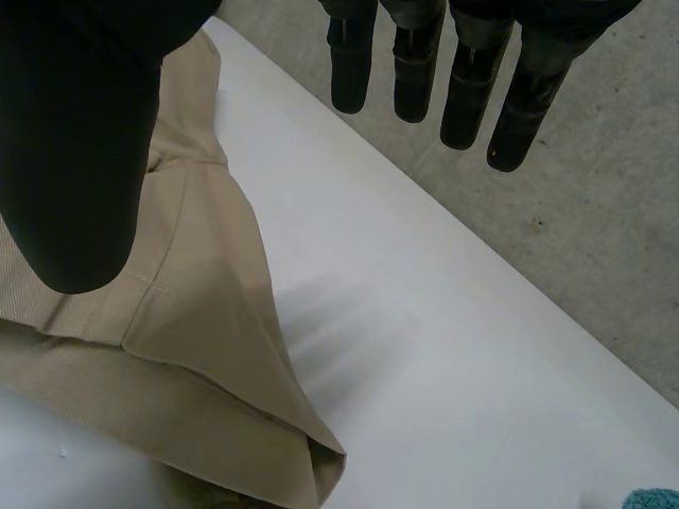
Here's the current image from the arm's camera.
From the viewpoint of this photo, point [629, 251] is 56.7 centimeters away.
The distance from the camera to point [557, 486] is 31.4 centimeters.
The photo places point [454, 222] at a depth of 66.4 centimeters.
From the viewpoint of this photo, point [661, 97] is 51.9 centimeters away.
Relative to the camera, point [242, 141] sits at a depth of 47.4 centimeters.
The range from the camera to point [614, 223] is 57.1 centimeters.
distance from point [614, 223] to point [477, 200] is roughly 19.0 centimeters
In this image, the depth of point [477, 200] is roughly 66.9 centimeters.
